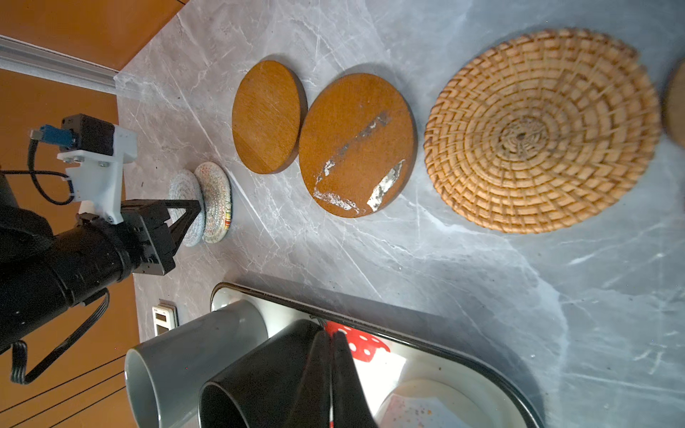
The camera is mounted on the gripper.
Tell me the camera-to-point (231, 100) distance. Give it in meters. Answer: Looking through the camera, point (231, 100) is about 0.303 m away.
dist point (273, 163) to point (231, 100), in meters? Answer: A straight line from point (273, 163) to point (231, 100) would be 0.120 m long.
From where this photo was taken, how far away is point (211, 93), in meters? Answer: Along the camera's viewing axis, point (211, 93) is 0.326 m out.
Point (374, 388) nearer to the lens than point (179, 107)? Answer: Yes.
